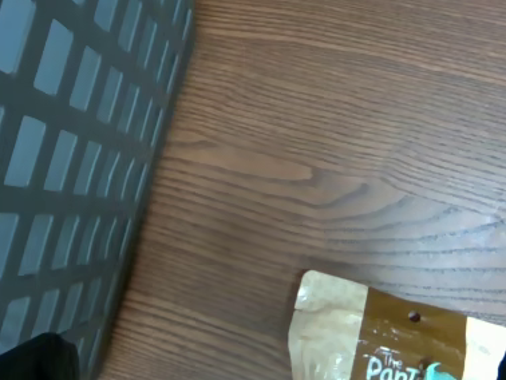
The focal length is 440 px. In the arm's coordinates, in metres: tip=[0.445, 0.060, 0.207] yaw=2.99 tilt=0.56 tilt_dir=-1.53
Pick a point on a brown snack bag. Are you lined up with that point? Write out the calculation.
Brown snack bag: pixel (368, 337)
Where the gripper would land: (314, 286)
Offset right in the image ≈ 0.034 m
Offset up in the image ≈ -0.029 m
Image right, in the arm's axes = (cos(yaw), sin(yaw)) = (cos(2.99), sin(2.99)) = (-0.989, 0.151)
Image up, in the arm's axes = (-sin(yaw), cos(yaw)) = (-0.151, -0.989)
Move = offset right × image right + offset up × image up = 0.034 × (-0.989, 0.151) + (-0.029) × (-0.151, -0.989) = (-0.029, 0.034) m
New position = tip + move = (0.445, 0.060) + (-0.029, 0.034) = (0.416, 0.094) m
Length of the move = √((-0.029)² + 0.034²) = 0.045 m
Lined up (within 0.02 m)? 0.045 ≥ 0.02, so no
